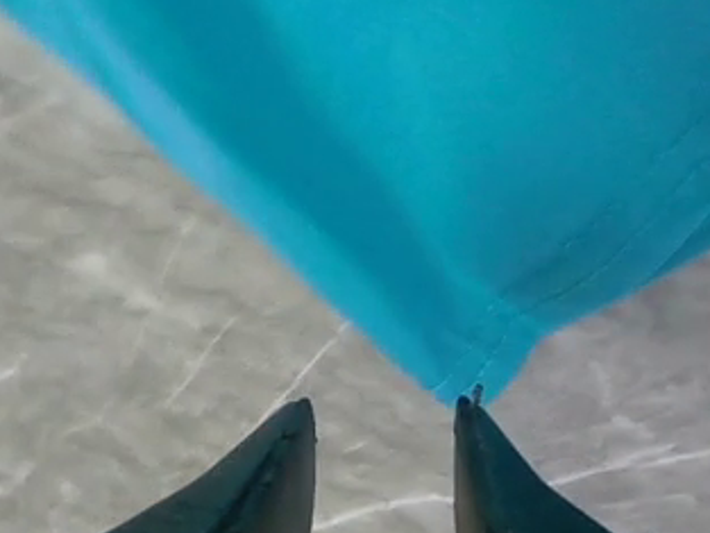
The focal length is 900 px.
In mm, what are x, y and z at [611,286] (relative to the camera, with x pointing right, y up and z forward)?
(57, -5, 196)

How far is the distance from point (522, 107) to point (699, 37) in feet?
0.112

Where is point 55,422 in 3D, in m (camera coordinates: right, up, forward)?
(-0.080, -0.042, 0.243)

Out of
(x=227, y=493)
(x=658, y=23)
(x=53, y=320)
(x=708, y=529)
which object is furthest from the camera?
(x=708, y=529)

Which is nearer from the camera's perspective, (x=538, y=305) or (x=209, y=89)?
(x=209, y=89)

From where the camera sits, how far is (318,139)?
180 mm

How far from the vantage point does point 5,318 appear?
0.724 ft

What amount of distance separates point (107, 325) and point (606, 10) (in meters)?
0.135

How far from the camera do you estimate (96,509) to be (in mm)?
266

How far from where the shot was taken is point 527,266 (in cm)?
19.5

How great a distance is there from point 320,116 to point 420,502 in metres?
0.124

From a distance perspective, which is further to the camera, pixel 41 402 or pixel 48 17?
pixel 41 402

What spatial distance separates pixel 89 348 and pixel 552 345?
0.114 metres

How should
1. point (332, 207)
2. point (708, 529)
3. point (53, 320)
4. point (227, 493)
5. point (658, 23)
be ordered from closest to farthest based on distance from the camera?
point (227, 493) < point (658, 23) < point (332, 207) < point (53, 320) < point (708, 529)

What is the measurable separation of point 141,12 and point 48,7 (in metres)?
0.017

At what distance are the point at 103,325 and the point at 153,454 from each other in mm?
48

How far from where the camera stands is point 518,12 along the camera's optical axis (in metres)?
0.160

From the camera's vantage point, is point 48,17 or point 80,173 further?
point 80,173

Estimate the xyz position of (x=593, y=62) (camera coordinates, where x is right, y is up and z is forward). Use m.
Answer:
(0.044, 0.038, 0.165)

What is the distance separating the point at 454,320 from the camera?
0.206 m

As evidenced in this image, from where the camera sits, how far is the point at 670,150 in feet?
0.571

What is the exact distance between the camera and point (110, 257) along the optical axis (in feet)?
0.675

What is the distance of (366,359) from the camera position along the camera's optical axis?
21.8cm
